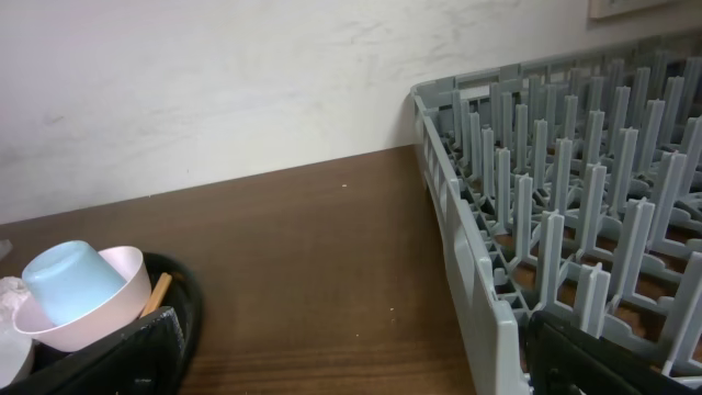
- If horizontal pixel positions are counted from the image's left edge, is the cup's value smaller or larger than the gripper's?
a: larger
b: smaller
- b
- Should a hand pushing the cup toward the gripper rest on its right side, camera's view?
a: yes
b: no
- b
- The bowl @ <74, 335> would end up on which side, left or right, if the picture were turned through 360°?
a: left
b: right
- a
